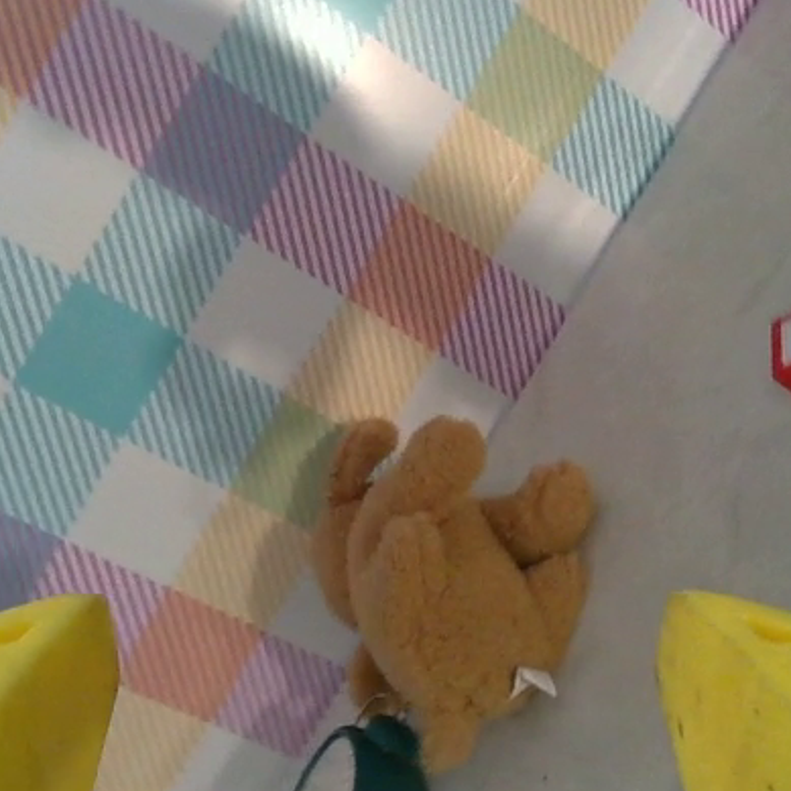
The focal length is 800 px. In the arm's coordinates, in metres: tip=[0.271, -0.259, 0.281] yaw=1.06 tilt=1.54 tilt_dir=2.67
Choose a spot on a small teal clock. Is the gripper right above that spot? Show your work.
Small teal clock: pixel (375, 781)
Where the gripper would land: right of the picture
Offset right in the picture ≈ -0.311 m
Offset up in the picture ≈ 0.224 m
Picture right, in the arm's axes = (cos(yaw), sin(yaw)) = (cos(1.06), sin(1.06)) = (0.489, 0.872)
Picture up, in the arm's axes = (-sin(yaw), cos(yaw)) = (-0.872, 0.489)
Move = offset right × picture right + offset up × picture up = -0.311 × (0.489, 0.872) + 0.224 × (-0.872, 0.489) = (-0.347, -0.162) m
Target = tip + move = (0.271, -0.259) + (-0.347, -0.162) = (-0.076, -0.421) m
Distance to move = √((-0.347)² + (-0.162)²) = 0.383 m
Lined up (within 0.02 m)? 0.383 ≥ 0.02, so no
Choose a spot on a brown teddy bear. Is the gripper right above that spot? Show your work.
Brown teddy bear: pixel (452, 598)
Where the gripper would land: right of the picture
Offset right in the picture ≈ -0.182 m
Offset up in the picture ≈ 0.245 m
Picture right, in the arm's axes = (cos(yaw), sin(yaw)) = (cos(1.06), sin(1.06)) = (0.489, 0.872)
Picture up, in the arm's axes = (-sin(yaw), cos(yaw)) = (-0.872, 0.489)
Move = offset right × picture right + offset up × picture up = -0.182 × (0.489, 0.872) + 0.245 × (-0.872, 0.489) = (-0.303, -0.039) m
Target = tip + move = (0.271, -0.259) + (-0.303, -0.039) = (-0.032, -0.298) m
Distance to move = √((-0.303)² + (-0.039)²) = 0.305 m
Lined up (within 0.02 m)? 0.305 ≥ 0.02, so no
